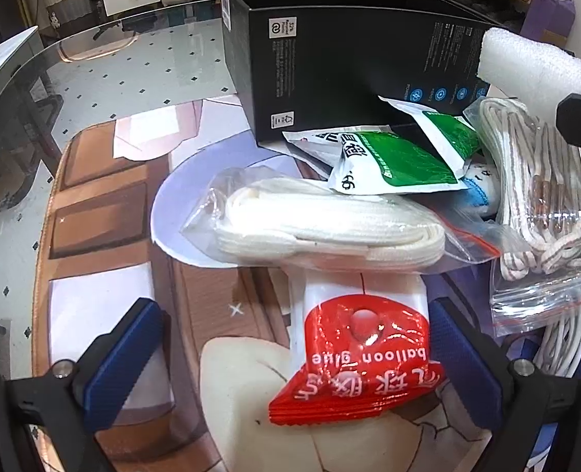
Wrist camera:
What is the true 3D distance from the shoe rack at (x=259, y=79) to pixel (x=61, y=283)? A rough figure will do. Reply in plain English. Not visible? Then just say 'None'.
None
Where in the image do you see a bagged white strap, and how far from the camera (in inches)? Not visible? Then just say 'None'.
(x=323, y=228), 3 inches
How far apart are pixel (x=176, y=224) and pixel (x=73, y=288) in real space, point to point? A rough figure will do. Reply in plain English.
Just about 2 inches.
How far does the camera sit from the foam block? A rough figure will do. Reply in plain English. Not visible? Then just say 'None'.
The depth is 3 inches.
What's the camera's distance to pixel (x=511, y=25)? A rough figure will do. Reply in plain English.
About 38 inches from the camera.
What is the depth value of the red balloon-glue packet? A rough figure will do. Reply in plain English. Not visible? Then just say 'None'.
Its depth is about 3 inches.
